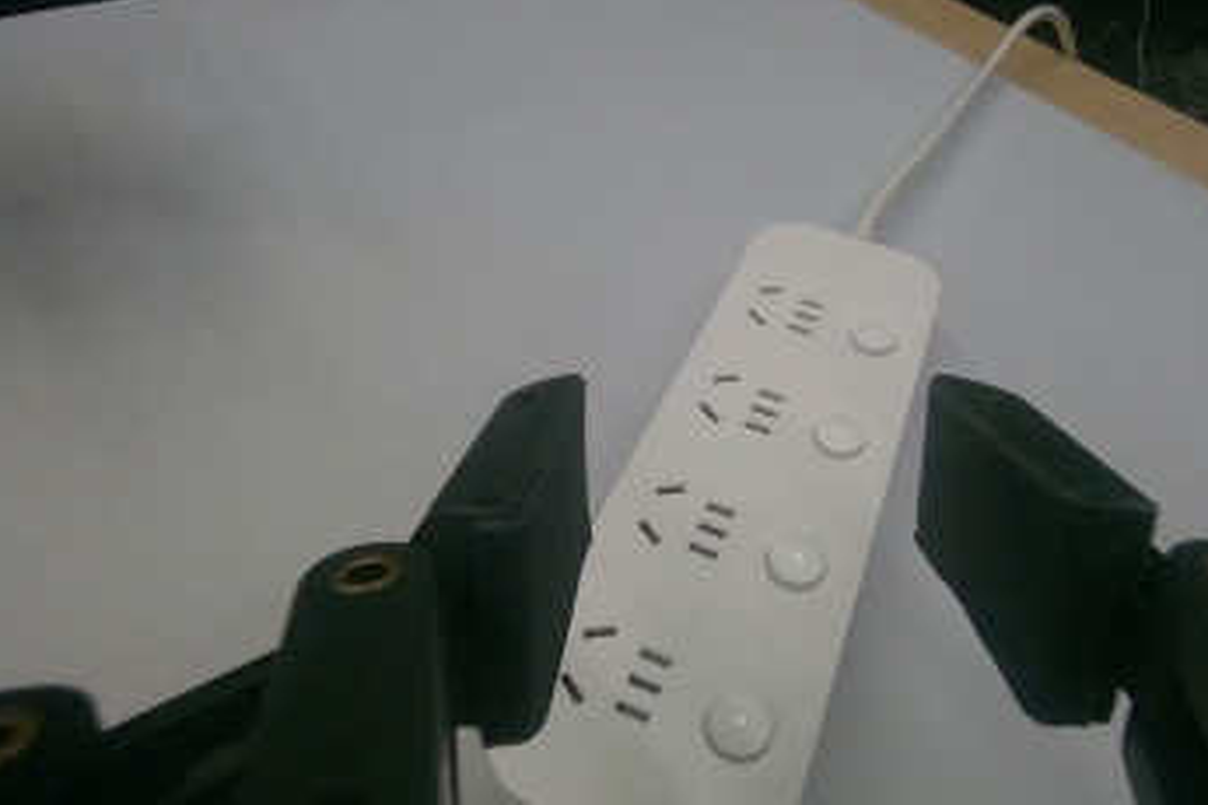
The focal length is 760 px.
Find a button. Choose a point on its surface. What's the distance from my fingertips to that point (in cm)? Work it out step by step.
Where the fingertips would meet: at (735, 429), depth ≈ 11.2 cm
Button: at (740, 712), depth ≈ 16.4 cm
Forward = object depth − fingertip depth = 16.4 − 11.2 = 5.2 cm
Right of the fingertips ≈ 0.5 cm
Down from the fingertips ≈ 6.4 cm
Total distance = √(forward² + right² + down²) = √(5.2² + 0.5² + 6.4²) = 8.3 cm
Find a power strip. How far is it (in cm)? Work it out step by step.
Pixel: (733, 526)
Opposite edges: (612, 497), (861, 569)
Size in pixels = √((861 − 612)² + (569 − 497)²) = 259 px
Real size ≈ 6.5 cm
Depth = focal length × real size / size in pixels = 760 × 6.5 / 259 = 19.1 cm
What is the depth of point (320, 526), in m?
0.223
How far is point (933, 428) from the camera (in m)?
0.095
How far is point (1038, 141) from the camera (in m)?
0.378
